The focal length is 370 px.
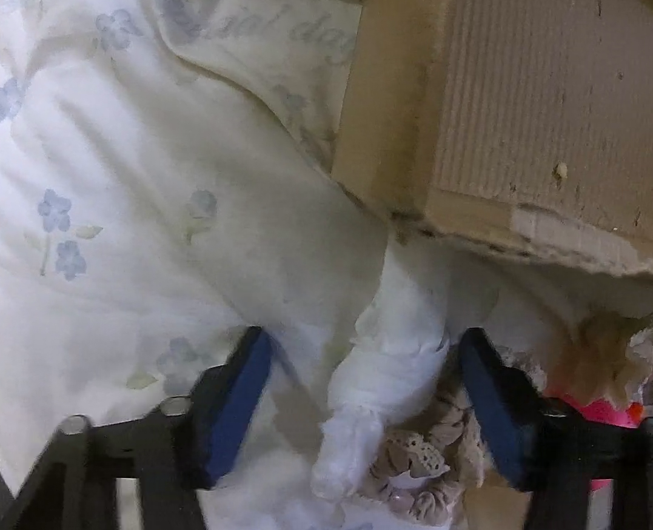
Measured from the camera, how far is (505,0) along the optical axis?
0.363 ft

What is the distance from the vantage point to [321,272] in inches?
4.70

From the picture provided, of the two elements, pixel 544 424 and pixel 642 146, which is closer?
pixel 544 424

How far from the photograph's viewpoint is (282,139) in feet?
0.378

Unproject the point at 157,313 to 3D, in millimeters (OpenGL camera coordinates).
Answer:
(-57, -17, -117)

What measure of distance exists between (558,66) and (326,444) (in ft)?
0.544

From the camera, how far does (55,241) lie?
112mm

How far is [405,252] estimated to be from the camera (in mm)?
105

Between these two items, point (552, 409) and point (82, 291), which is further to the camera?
point (82, 291)

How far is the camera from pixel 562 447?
0.061 meters

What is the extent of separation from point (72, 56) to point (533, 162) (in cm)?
19.0

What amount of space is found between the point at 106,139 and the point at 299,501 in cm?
15.0

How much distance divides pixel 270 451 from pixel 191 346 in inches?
1.85

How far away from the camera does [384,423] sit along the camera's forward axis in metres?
0.105

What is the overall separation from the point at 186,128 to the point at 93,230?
0.049 metres

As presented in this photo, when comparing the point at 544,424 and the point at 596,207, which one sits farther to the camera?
the point at 596,207

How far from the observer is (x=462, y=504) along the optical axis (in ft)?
0.419

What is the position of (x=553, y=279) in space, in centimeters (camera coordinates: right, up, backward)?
(8.6, -0.7, -12.4)

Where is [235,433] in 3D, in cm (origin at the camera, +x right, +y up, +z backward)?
(-2.5, -4.5, -9.1)

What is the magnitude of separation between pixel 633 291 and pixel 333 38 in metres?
0.170

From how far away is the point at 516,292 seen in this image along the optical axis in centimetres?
12.5
